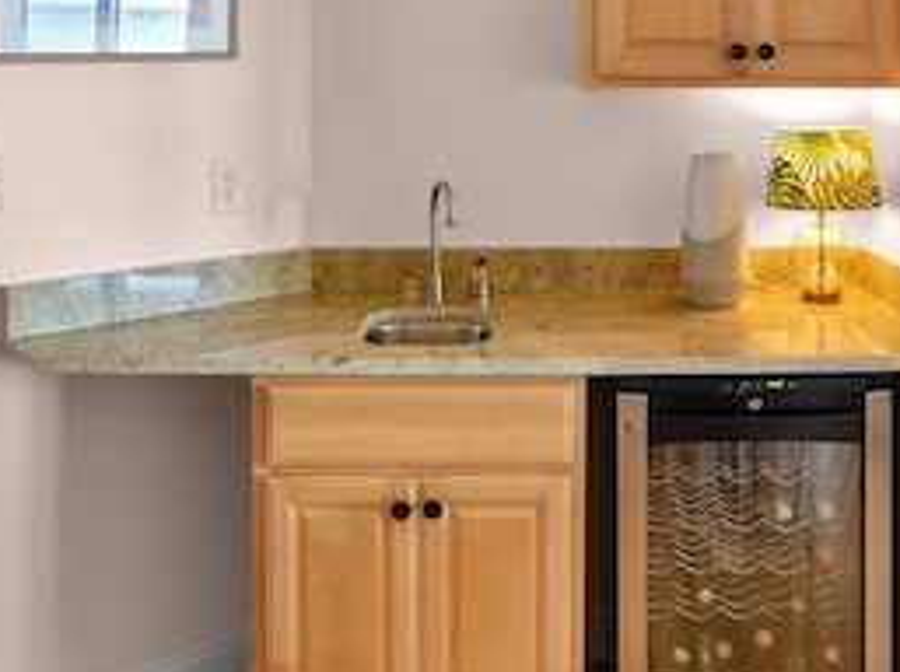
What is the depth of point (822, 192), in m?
2.78
